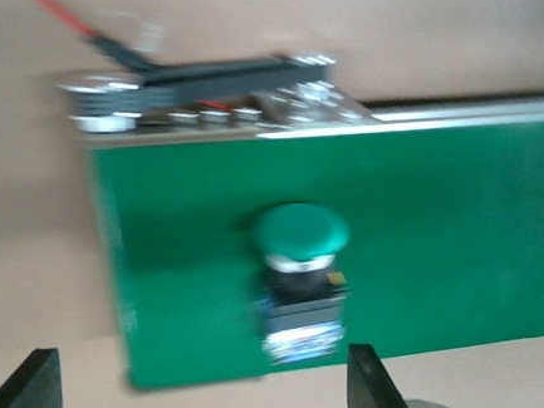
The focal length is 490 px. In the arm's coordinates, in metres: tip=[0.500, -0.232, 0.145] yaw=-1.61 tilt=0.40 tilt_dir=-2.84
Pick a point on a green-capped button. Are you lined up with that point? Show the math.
Green-capped button: at (299, 231)
Going straight down, the gripper lands at: (192, 230)
Error right in the picture ~ 0.051 m
Error up in the picture ~ -0.001 m
Picture right, in the arm's axes = (cos(yaw), sin(yaw)) = (cos(-1.61), sin(-1.61)) = (-0.039, -0.999)
Picture up, in the arm's axes = (-sin(yaw), cos(yaw)) = (0.999, -0.039)
Move = error right * picture right + error up * picture up = 0.051 * (-0.039, -0.999) + (-0.001) * (0.999, -0.039) = (-0.003, -0.051) m
Target = tip + move = (0.500, -0.232) + (-0.003, -0.051) = (0.497, -0.283) m
Length of the move = sqrt((-0.003)**2 + (-0.051)**2) = 0.051 m
Lined up (within 0.02 m)? 0.051 >= 0.02, so no
